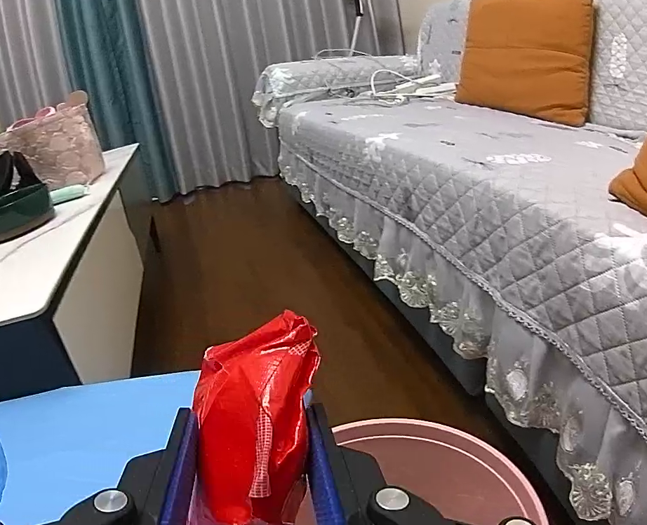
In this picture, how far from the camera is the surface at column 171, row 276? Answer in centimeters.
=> 129.5 cm
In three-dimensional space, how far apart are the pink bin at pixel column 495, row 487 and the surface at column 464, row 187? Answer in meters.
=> 0.397 m
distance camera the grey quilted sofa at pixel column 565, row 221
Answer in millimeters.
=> 411 mm
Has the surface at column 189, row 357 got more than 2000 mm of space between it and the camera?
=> no
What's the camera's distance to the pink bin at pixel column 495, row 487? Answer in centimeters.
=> 30.8 cm
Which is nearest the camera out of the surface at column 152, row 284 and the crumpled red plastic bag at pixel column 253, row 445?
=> the crumpled red plastic bag at pixel column 253, row 445
